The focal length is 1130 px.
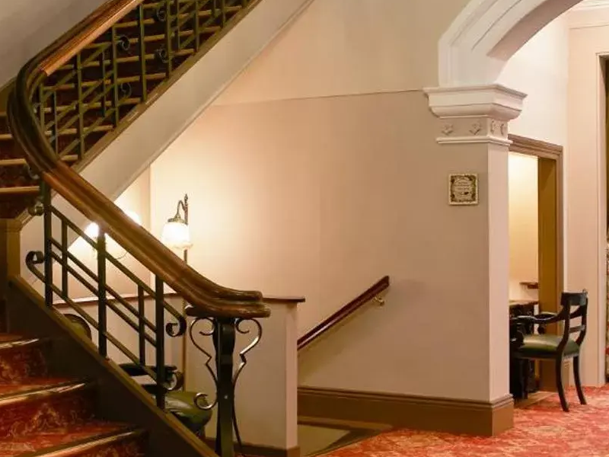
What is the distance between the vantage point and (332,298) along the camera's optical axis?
8.17 meters

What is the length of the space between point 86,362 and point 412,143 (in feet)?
11.5

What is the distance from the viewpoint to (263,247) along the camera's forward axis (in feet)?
27.8

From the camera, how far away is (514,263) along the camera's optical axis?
1128 centimetres

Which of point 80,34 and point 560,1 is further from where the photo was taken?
point 560,1

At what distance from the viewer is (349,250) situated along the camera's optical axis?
811cm

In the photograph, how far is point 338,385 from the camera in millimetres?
8107

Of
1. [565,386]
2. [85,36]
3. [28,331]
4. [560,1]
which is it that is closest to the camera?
[28,331]

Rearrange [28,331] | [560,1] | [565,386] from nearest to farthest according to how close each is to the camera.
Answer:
1. [28,331]
2. [560,1]
3. [565,386]

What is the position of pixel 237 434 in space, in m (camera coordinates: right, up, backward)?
(-0.40, -1.22, -6.75)

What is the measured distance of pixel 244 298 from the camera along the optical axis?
473 centimetres

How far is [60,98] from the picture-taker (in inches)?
285

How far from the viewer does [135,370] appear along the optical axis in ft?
17.9

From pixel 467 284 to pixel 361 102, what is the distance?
4.83 feet

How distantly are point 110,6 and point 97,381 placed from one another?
8.04 ft

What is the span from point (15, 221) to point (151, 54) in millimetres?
2033

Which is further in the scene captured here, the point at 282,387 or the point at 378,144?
the point at 378,144

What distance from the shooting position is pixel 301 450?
7045 millimetres

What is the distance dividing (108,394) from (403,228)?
11.1 ft

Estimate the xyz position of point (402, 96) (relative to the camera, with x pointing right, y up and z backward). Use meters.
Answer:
(0.67, 0.92, -7.88)

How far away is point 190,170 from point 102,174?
243cm

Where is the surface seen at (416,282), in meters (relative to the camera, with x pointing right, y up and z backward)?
(0.75, -0.36, -7.83)

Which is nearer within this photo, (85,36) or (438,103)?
(85,36)
